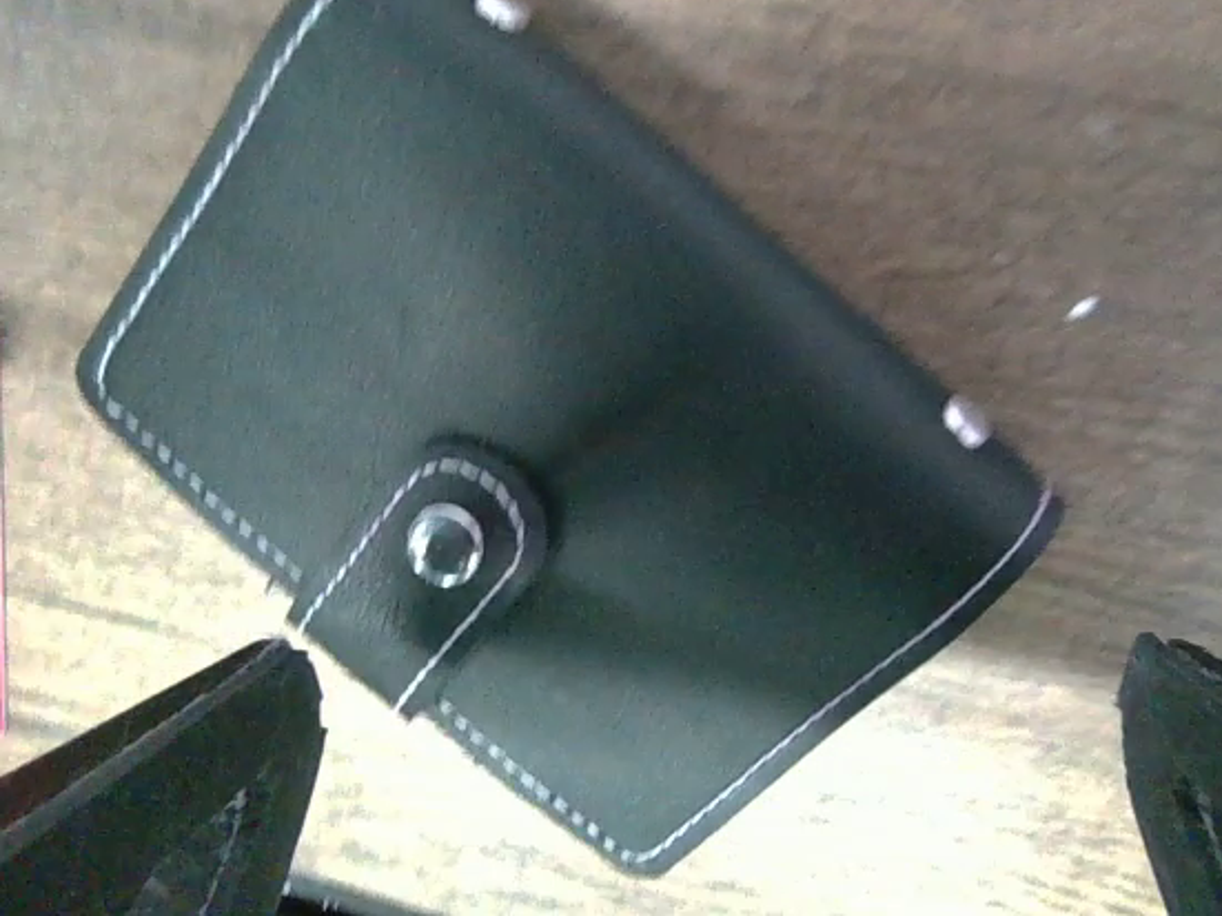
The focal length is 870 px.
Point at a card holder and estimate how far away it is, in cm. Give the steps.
Location: (564, 455)
Edge pixels: (206, 146), (857, 708)
Apparent span = √((857 − 206)² + (708 − 146)²) = 860 px
Real span ≈ 10.4 cm
Distance = focal length × real span ÷ apparent span = 870 × 10.4 ÷ 860 = 10.5 cm
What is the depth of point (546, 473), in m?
0.10
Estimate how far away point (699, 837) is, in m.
0.12
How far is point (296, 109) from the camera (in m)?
0.10
